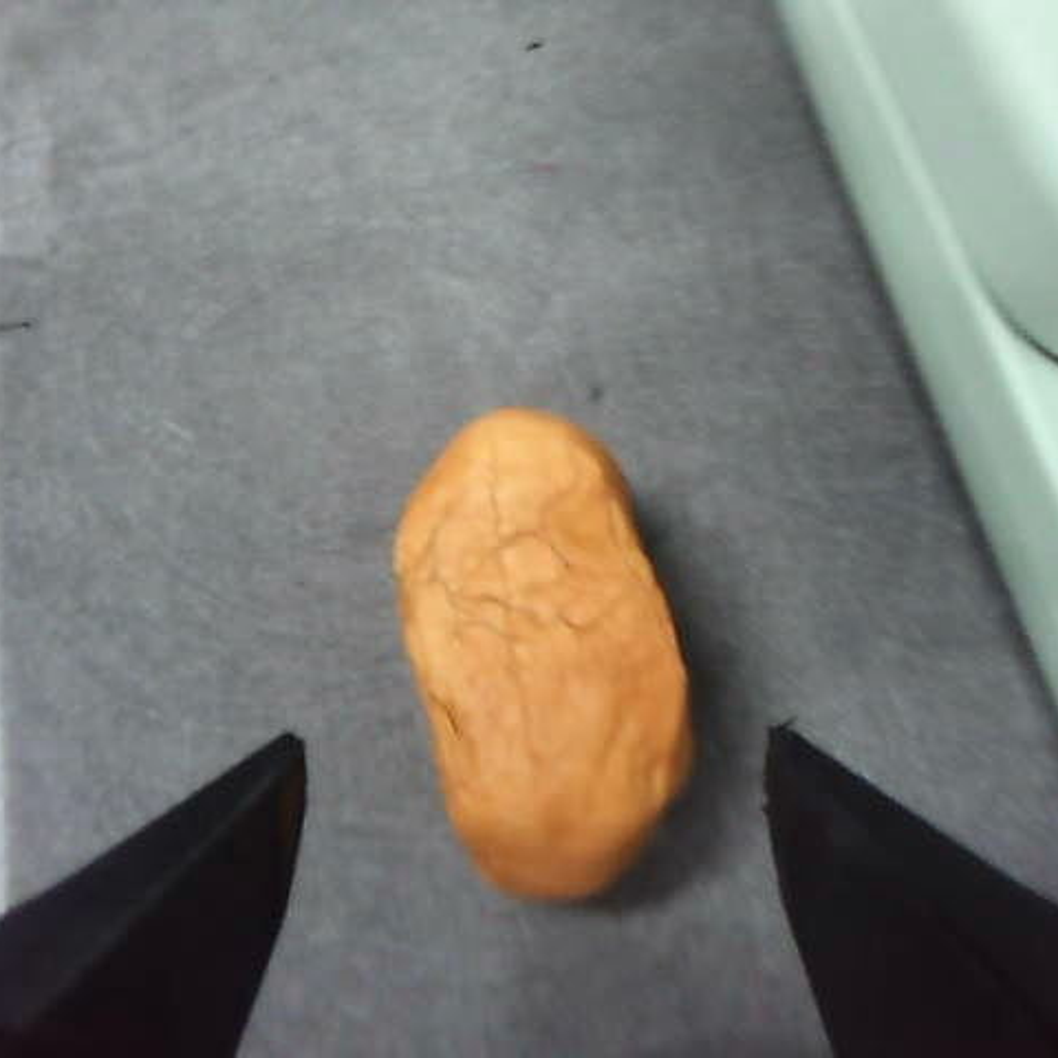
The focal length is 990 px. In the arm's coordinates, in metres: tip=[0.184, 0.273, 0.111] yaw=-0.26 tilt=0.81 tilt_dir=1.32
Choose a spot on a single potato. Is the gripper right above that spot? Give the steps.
Single potato: pixel (543, 644)
Where the gripper would land: (536, 821)
Offset right in the image ~ 0.001 m
Offset up in the image ~ 0.029 m
Image right, in the arm's axes = (cos(yaw), sin(yaw)) = (cos(-0.26), sin(-0.26)) = (0.966, -0.257)
Image up, in the arm's axes = (-sin(yaw), cos(yaw)) = (0.257, 0.966)
Move = offset right * image right + offset up * image up = 0.001 * (0.966, -0.257) + 0.029 * (0.257, 0.966) = (0.008, 0.028) m
Target = tip + move = (0.184, 0.273) + (0.008, 0.028) = (0.192, 0.301) m
Distance to move = sqrt(0.008**2 + 0.028**2) = 0.029 m
Lined up (within 0.02 m)? 0.029 >= 0.02, so no
